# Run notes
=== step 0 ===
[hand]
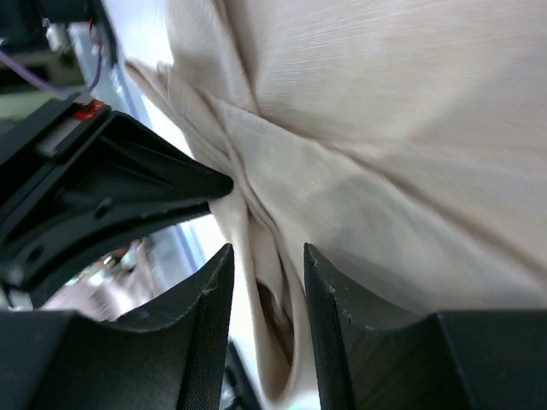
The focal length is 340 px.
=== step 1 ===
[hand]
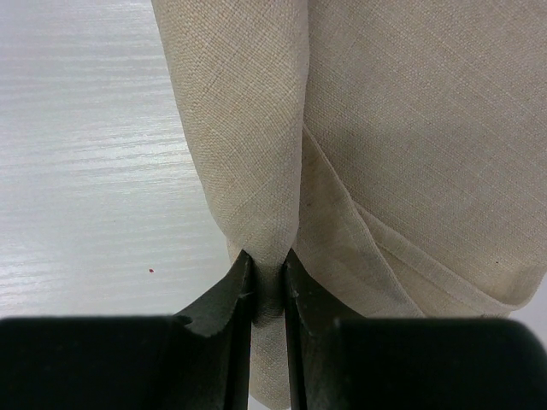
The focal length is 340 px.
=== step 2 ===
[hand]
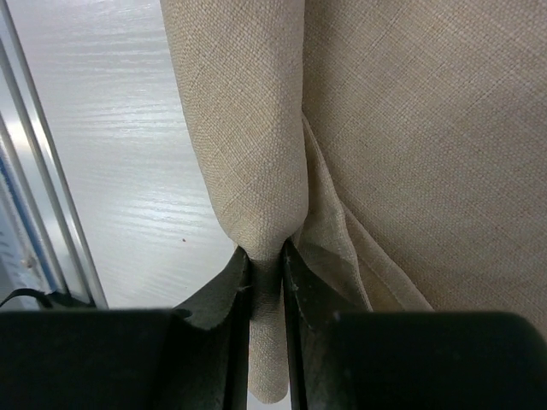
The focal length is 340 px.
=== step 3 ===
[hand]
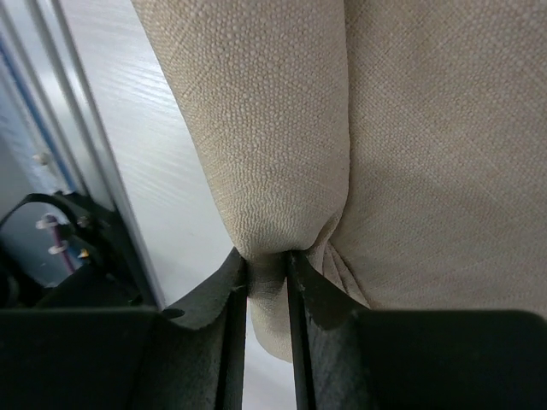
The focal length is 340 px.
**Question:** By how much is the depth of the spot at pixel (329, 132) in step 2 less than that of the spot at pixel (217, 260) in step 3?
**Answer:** 0.086 m

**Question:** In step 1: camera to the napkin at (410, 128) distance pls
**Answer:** about 0.138 m

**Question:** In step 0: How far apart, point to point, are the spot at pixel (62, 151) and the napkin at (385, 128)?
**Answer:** about 0.142 m

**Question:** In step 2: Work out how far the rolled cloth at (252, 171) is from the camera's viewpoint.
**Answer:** about 0.110 m

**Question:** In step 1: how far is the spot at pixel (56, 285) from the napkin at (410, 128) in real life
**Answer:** about 0.179 m

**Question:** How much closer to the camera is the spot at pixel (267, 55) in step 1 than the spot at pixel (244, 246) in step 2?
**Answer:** 0.020 m

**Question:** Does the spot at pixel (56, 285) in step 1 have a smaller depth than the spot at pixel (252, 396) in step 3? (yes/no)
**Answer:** yes

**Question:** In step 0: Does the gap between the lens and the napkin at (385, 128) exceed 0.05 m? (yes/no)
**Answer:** yes

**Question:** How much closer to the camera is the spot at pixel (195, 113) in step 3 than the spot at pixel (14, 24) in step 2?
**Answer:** 0.071 m

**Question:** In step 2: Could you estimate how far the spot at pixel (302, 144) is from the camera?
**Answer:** about 0.111 m

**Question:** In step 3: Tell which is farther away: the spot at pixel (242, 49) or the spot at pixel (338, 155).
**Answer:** the spot at pixel (338, 155)

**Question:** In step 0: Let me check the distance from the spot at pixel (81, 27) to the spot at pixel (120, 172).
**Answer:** about 0.437 m

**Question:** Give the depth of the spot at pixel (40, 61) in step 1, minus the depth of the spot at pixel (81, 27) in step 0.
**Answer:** -0.360 m

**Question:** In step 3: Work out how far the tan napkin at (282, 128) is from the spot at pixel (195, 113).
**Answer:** about 0.027 m

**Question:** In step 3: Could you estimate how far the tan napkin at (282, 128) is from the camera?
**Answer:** about 0.096 m

